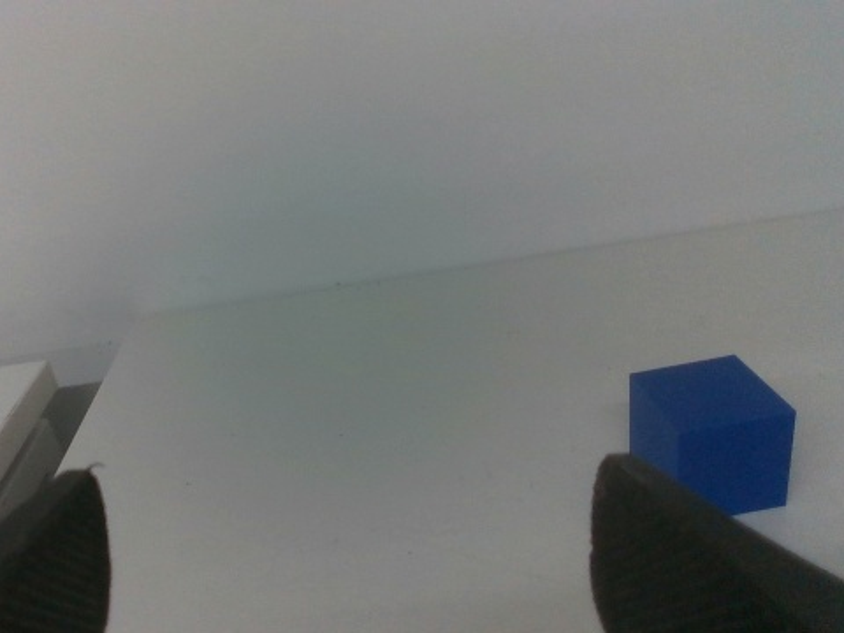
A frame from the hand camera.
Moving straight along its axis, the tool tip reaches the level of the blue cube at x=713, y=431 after 19.0 cm.
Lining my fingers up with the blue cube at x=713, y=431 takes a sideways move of 15.8 cm to the right.
